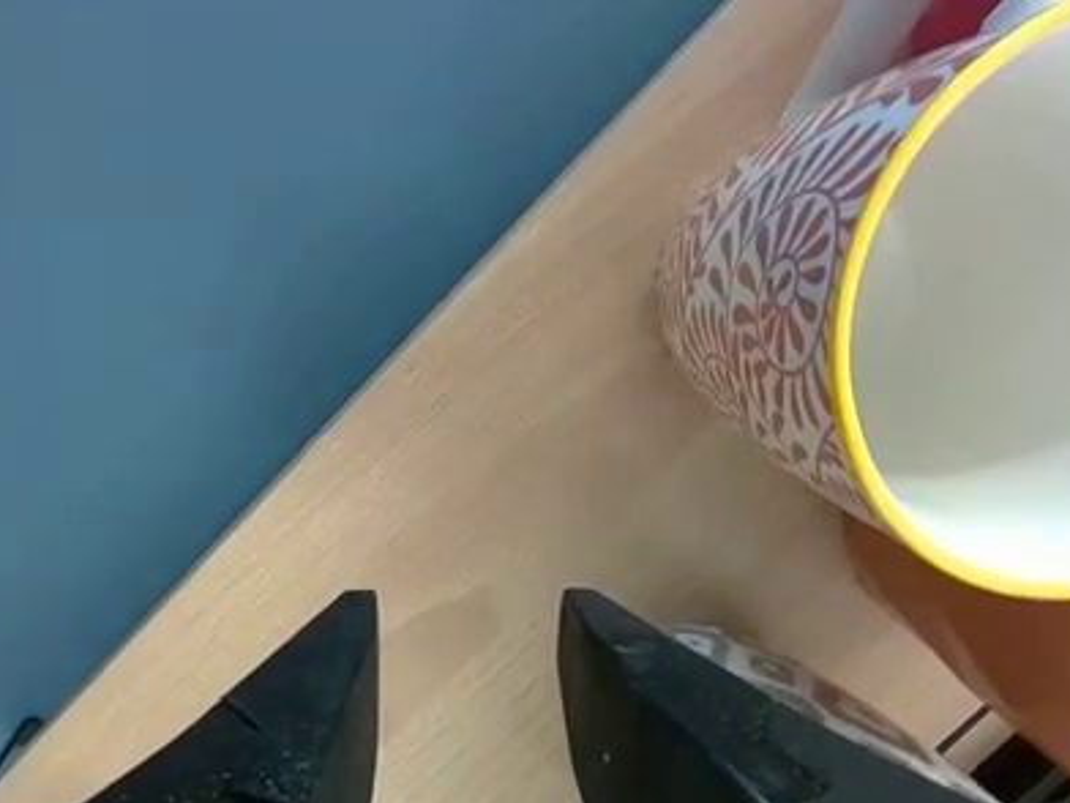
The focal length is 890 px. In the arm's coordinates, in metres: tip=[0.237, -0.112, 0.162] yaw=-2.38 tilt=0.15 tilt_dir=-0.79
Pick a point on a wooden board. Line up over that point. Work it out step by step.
Wooden board: at (489, 520)
Where the gripper would land: (452, 457)
Offset right in the picture: about 0.011 m
Offset up in the picture: about -0.017 m
Picture right, in the arm's axes = (cos(yaw), sin(yaw)) = (cos(-2.38), sin(-2.38)) = (-0.724, -0.690)
Picture up, in the arm's axes = (-sin(yaw), cos(yaw)) = (0.690, -0.724)
Move = offset right * picture right + offset up * picture up = 0.011 * (-0.724, -0.690) + (-0.017) * (0.690, -0.724) = (-0.020, 0.005) m
New position = tip + move = (0.237, -0.112) + (-0.020, 0.005) = (0.217, -0.107) m
Length of the move = sqrt((-0.020)^2 + 0.005^2) = 0.021 m
Lined up before moving (within 0.02 m)? 0.021 >= 0.02, so no
